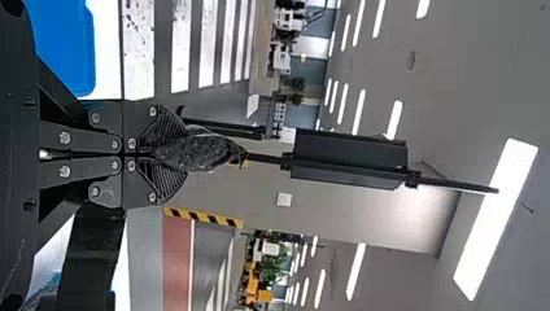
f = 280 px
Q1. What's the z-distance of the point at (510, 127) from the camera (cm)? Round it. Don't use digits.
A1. Two hundred centimetres.

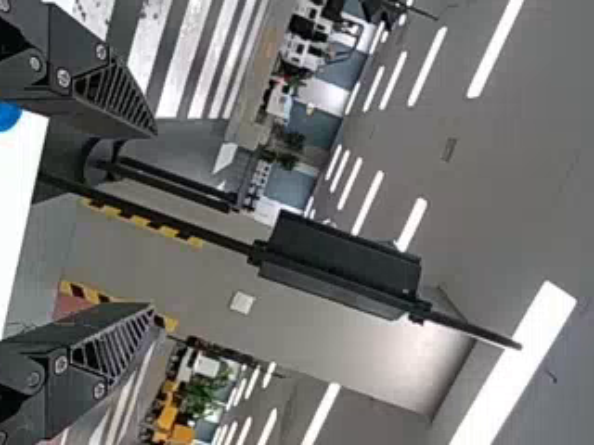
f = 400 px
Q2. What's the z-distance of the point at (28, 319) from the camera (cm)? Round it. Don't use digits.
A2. Two hundred thirty-one centimetres.

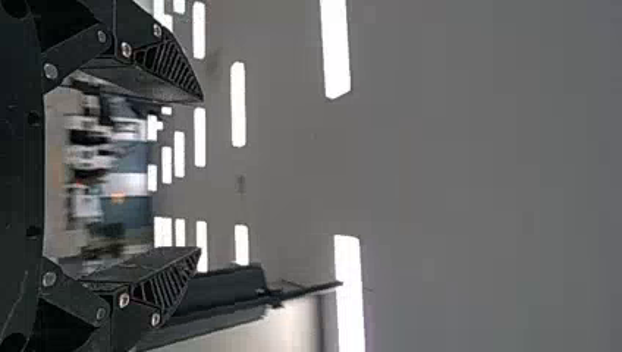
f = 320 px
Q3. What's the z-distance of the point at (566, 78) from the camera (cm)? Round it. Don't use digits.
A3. One hundred thirty-two centimetres.

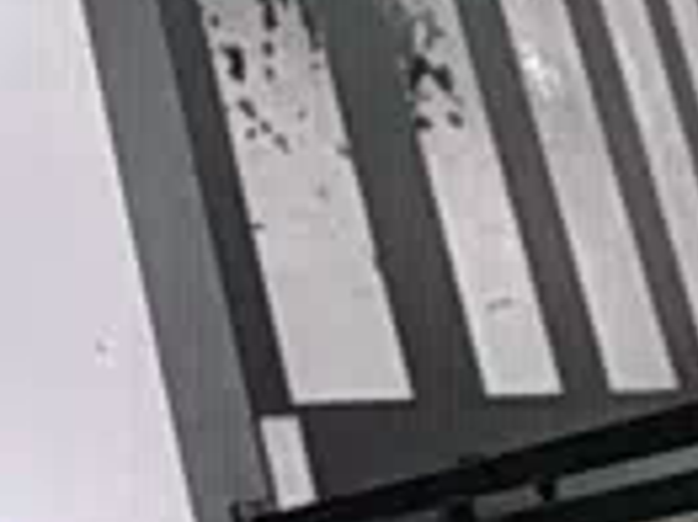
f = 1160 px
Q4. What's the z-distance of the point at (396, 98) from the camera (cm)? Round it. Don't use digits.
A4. Two hundred sixty centimetres.

